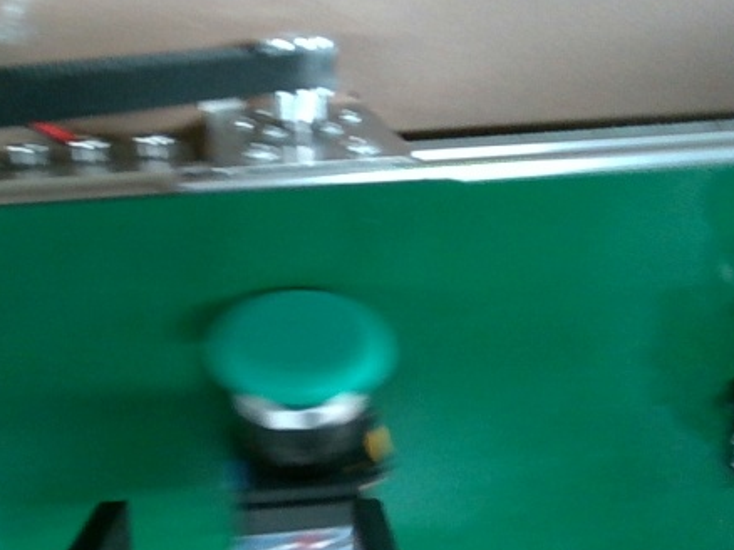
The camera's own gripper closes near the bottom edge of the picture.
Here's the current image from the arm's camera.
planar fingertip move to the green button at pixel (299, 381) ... 0.014 m right and 0.041 m up
